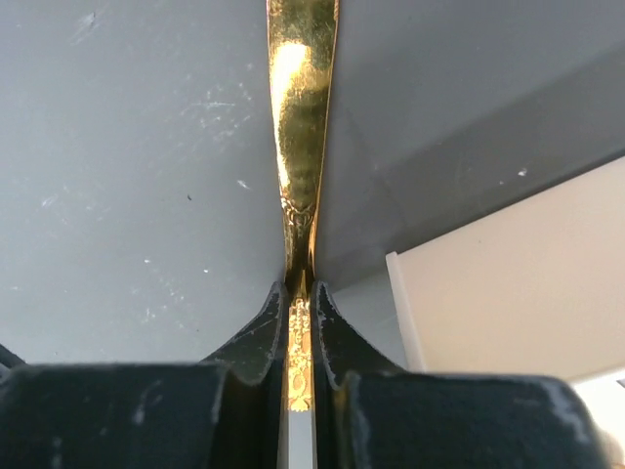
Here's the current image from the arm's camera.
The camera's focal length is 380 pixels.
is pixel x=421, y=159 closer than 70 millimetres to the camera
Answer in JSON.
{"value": false}
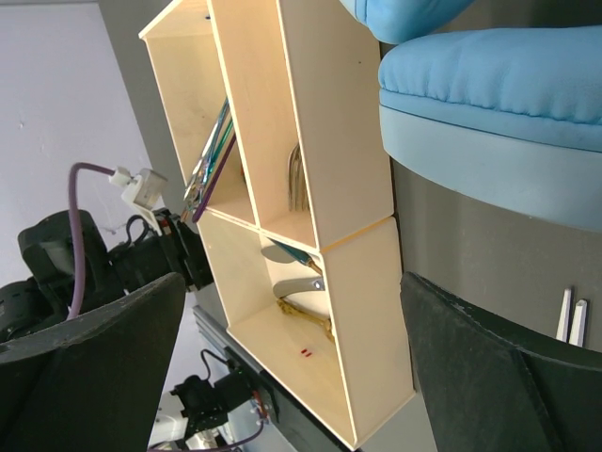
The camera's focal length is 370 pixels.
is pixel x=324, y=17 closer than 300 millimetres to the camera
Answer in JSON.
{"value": true}
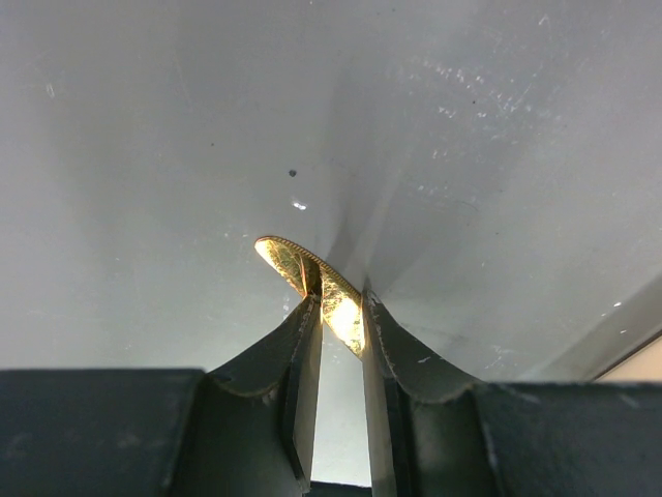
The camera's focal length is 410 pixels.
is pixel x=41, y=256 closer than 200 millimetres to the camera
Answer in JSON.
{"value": true}
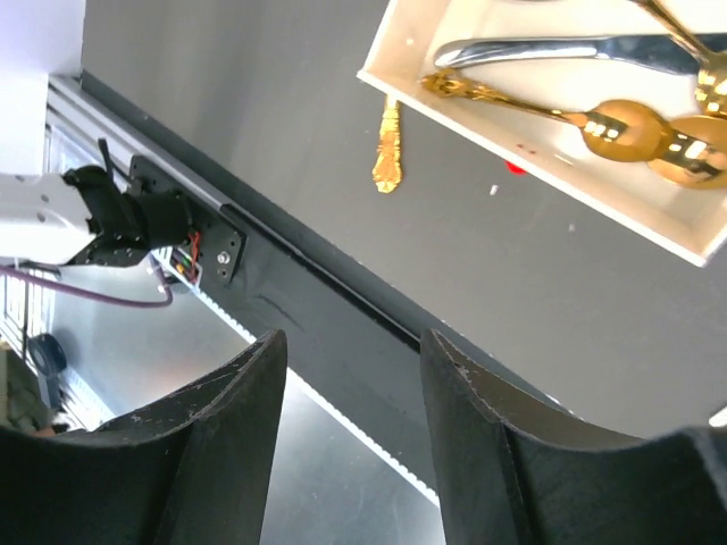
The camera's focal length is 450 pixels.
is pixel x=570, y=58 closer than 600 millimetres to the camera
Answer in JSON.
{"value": true}
